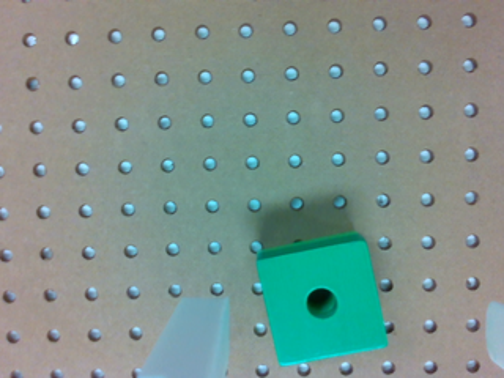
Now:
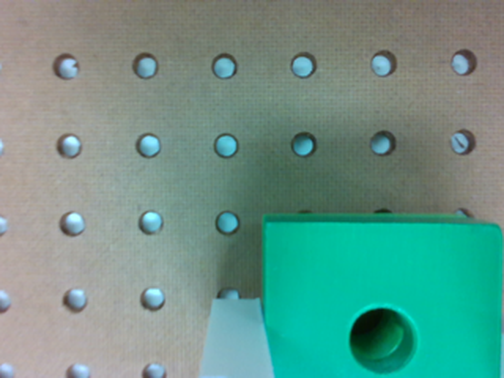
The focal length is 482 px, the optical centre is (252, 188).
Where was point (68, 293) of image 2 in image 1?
[171, 286]
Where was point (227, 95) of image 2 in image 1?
[254, 178]
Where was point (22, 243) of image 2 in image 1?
[146, 260]
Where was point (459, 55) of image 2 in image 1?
[381, 152]
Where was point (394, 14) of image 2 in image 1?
[343, 133]
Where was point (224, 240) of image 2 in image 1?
[254, 256]
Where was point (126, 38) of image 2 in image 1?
[199, 150]
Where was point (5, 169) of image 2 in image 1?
[136, 221]
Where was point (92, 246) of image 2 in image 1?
[183, 261]
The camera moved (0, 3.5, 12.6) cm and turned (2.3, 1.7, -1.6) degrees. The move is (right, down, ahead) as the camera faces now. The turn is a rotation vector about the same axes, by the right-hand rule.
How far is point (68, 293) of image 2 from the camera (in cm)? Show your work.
In image 1: (171, 286)
Lens distortion: small
Corrected for the turn = (171, 286) rotated by (-2.3, -1.7, 1.6) degrees = (152, 304)
Shift in x = 152 − 68 = 84 px
Pixels from centre = 152 − 252 = -100 px
Depth = (focal length × move right − pixels from centre × move ahead) / shift = (482 × 0 − (-100) × 12.6) / 84 = (0 − (-1260)) / 84 = 1260 / 84 = 15.0 cm
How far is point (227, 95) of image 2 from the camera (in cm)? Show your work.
In image 1: (254, 178)
Lens distortion: small
Corrected for the turn = (254, 178) rotated by (-2.3, -1.7, 1.6) degrees = (240, 197)
Shift in y = 197 − 95 = 102 px
Pixels from centre = 197 − 188 = 9 px
Depth = (focal length × move down − pixels from centre × move ahead) / shift = (482 × 3.5 − 9 × 12.6) / 102 = (1687 − 113.4) / 102 = 1573.6 / 102 = 15.4 cm
